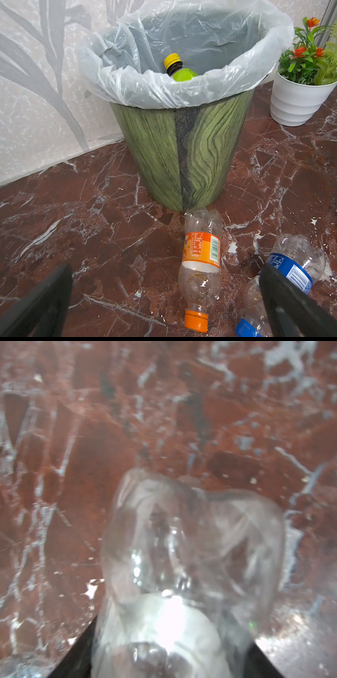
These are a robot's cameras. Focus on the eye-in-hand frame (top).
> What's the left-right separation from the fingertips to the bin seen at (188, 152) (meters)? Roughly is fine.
0.03 meters right
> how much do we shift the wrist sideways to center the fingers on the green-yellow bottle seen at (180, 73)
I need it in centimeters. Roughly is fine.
3 centimeters right
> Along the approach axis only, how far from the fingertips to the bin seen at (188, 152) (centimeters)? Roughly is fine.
16 centimeters
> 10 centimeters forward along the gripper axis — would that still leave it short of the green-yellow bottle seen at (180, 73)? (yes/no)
yes
